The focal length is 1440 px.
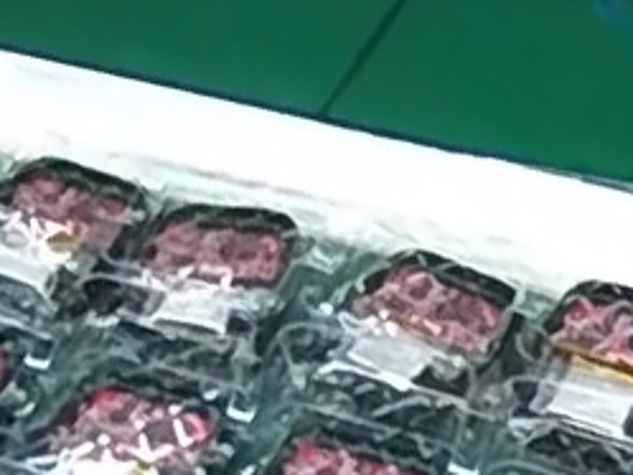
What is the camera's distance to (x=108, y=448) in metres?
0.308

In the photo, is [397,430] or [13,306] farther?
[13,306]

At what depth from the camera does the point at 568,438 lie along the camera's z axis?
298 millimetres

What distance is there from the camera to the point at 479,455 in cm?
29.5

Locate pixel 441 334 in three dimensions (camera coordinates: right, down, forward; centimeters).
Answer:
(2.8, 2.2, 32.5)

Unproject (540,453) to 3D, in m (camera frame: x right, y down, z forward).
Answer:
(0.046, 0.045, 0.296)

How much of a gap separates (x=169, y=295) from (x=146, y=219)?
1.04 inches

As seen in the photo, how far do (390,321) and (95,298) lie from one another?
0.069 m

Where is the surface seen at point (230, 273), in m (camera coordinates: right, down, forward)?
(-0.020, 0.008, 0.341)

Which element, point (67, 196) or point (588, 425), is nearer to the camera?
point (588, 425)

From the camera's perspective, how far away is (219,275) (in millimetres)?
341

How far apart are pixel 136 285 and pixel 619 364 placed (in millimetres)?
113

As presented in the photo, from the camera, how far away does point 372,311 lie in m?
0.329

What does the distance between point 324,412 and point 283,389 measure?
0.035 ft

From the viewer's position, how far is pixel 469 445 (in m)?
0.297

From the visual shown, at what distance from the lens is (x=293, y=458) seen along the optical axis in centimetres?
30.1

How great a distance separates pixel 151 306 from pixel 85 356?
2.0 centimetres

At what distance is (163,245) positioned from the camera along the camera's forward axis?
35.0 centimetres

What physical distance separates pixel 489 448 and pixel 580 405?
0.078 feet

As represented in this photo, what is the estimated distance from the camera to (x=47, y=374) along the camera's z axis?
324mm

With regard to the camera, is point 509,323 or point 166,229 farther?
point 166,229
